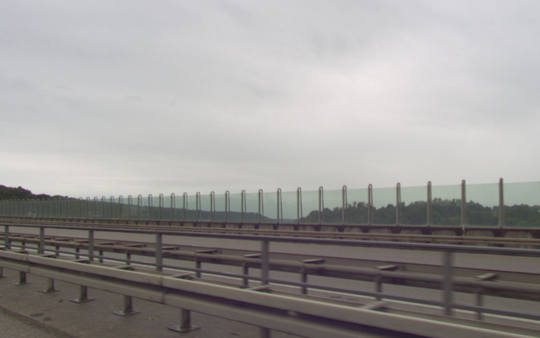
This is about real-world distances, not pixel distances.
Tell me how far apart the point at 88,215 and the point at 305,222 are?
3461 cm

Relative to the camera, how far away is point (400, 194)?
89.9 ft

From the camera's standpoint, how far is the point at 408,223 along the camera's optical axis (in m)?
27.0

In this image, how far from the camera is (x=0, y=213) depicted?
8036 cm

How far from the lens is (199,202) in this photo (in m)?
42.0

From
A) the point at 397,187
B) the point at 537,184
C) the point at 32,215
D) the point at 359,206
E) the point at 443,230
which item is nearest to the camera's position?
the point at 537,184

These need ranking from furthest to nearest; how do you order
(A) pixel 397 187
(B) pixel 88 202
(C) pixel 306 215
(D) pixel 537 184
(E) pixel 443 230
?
(B) pixel 88 202, (C) pixel 306 215, (A) pixel 397 187, (E) pixel 443 230, (D) pixel 537 184

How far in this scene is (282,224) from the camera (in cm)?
3426

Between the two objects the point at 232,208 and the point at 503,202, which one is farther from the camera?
the point at 232,208

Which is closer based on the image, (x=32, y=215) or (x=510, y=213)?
(x=510, y=213)

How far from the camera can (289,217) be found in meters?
33.7

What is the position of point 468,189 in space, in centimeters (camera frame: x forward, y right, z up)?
(2469, 1066, -105)

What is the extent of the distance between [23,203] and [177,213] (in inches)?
1607

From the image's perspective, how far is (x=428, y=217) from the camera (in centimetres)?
2595

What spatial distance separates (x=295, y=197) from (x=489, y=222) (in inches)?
542

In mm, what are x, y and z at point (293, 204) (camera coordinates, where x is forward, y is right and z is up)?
(33860, 1704, -2489)

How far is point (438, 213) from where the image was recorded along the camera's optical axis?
25672 mm

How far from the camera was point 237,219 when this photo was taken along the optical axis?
3786cm

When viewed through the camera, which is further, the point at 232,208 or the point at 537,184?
the point at 232,208

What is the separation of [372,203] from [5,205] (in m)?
70.2

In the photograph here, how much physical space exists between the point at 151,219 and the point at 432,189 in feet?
96.4

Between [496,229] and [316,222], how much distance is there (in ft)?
39.5

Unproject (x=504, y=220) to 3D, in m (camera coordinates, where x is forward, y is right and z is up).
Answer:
(23.32, 12.00, -2.53)
